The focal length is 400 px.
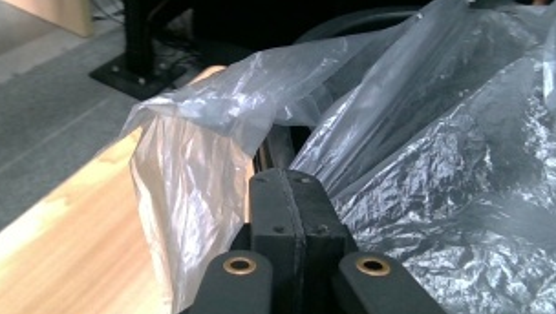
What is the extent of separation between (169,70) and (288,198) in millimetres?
1715

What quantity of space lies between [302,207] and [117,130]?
145.9cm

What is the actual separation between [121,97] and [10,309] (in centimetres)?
134.4

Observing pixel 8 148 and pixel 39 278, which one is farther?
pixel 8 148

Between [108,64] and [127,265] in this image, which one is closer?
[127,265]

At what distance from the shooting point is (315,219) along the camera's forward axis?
8.5 centimetres

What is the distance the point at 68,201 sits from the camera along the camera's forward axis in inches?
16.13

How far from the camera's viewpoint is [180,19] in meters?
1.695

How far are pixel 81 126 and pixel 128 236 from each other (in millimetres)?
1166

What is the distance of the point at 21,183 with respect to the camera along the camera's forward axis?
1178mm

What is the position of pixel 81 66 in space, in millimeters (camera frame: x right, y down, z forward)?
(-844, -388, 1659)

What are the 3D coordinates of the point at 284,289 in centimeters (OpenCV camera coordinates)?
(0.1, 2.7, 7.9)

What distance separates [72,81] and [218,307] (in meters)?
1.762

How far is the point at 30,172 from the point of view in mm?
1211

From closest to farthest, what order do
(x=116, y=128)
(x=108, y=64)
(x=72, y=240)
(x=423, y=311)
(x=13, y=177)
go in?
(x=423, y=311)
(x=72, y=240)
(x=13, y=177)
(x=116, y=128)
(x=108, y=64)

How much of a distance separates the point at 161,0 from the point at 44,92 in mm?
583

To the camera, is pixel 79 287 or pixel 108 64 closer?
pixel 79 287

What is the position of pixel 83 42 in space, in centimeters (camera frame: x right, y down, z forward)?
(-89.8, -52.7, 178.8)

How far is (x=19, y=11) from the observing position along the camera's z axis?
1894 millimetres

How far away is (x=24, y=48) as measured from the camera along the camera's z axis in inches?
66.58

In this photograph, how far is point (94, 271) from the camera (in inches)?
14.17

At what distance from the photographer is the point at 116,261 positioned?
0.371 meters

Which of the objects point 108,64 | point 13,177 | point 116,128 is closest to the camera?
point 13,177
